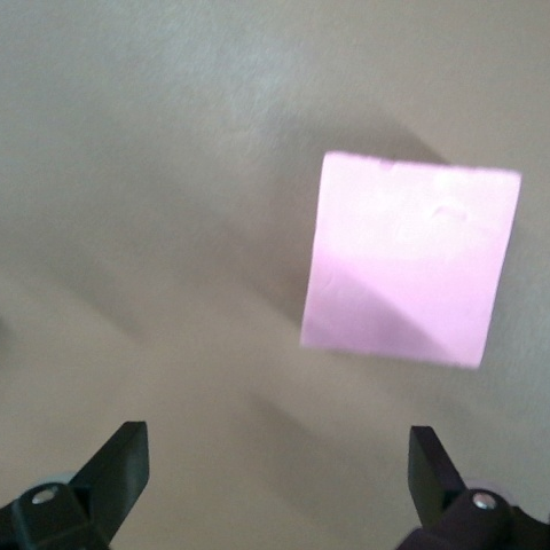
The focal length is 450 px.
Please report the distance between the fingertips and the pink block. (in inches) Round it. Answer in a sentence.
It's 4 inches.

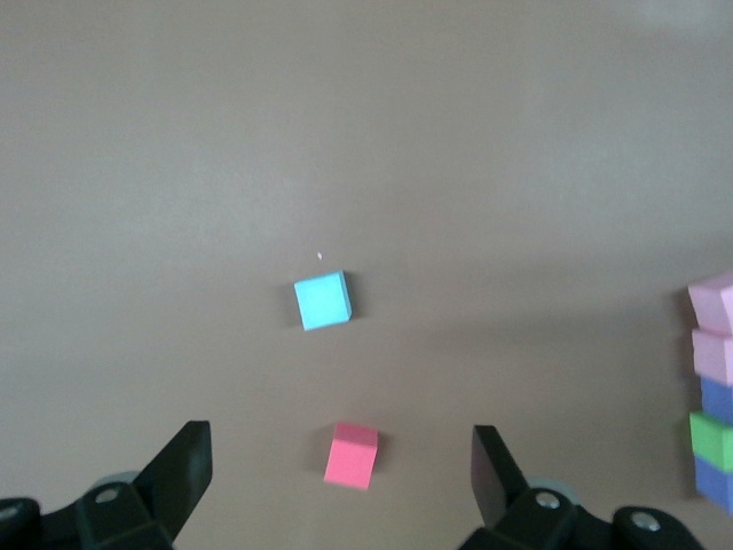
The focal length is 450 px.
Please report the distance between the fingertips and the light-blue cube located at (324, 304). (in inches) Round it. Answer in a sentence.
It's 16 inches.

